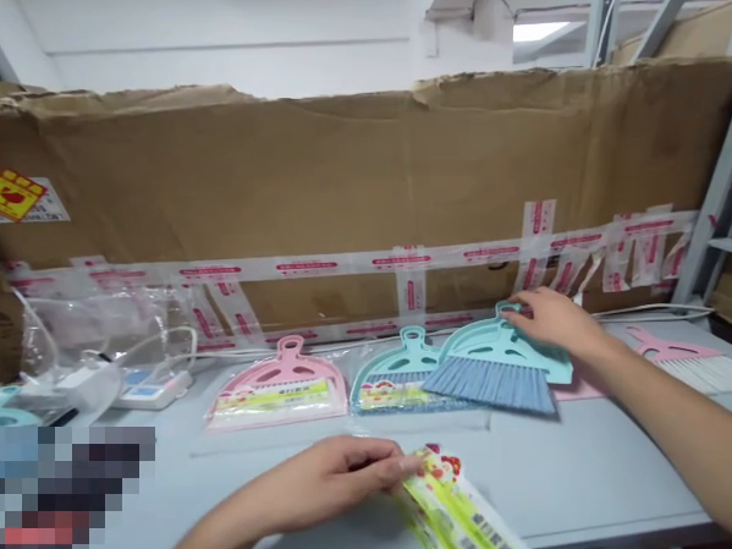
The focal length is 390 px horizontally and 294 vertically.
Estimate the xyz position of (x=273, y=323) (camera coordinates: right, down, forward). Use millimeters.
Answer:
(-146, 105, 641)

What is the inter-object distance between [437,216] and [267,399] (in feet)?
1.277

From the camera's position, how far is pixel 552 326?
0.456 m

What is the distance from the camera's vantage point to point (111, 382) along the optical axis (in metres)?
0.513

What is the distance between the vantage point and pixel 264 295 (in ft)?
1.955

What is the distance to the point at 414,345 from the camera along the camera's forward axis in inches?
22.99

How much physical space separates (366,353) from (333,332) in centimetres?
10.7

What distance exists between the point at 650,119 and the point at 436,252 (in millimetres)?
356

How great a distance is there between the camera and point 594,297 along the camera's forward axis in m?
0.617

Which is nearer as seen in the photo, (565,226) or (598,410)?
(598,410)

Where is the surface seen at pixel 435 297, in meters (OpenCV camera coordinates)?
(0.110, 0.048, 0.601)

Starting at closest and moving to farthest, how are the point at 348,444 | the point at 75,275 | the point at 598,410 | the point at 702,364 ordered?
the point at 348,444 → the point at 598,410 → the point at 702,364 → the point at 75,275

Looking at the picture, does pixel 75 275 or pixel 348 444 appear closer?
pixel 348 444

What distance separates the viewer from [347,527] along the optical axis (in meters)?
0.317

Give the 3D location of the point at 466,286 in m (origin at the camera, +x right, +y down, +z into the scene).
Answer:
(0.160, 0.026, 0.601)

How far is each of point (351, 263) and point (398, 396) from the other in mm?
241

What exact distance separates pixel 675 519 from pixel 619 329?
37.4 cm

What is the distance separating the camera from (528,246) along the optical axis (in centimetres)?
55.3

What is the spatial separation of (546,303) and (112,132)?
0.570 m

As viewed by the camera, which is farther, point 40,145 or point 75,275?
point 75,275

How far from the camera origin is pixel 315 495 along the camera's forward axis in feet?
0.911

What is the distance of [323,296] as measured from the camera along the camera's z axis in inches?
23.77

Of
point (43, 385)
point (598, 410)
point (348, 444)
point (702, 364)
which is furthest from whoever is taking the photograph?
point (43, 385)
